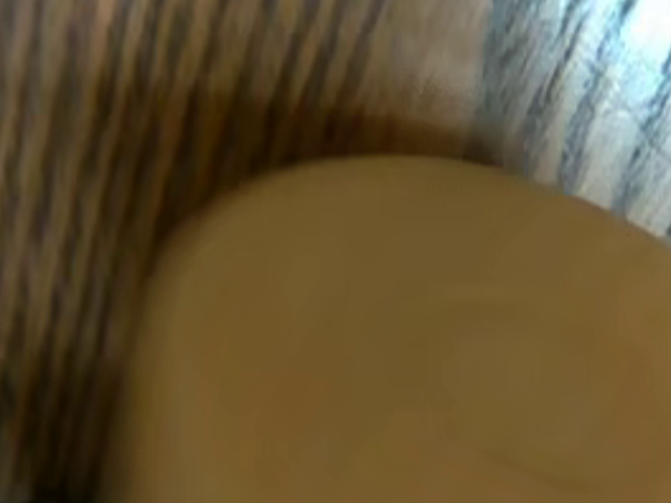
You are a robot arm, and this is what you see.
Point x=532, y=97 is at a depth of 0.077 metres.
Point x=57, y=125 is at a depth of 0.074 metres.
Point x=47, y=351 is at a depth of 0.087 metres.
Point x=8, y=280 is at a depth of 0.082 metres.
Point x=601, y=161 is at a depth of 0.081 metres.
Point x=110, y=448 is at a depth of 0.095 metres.
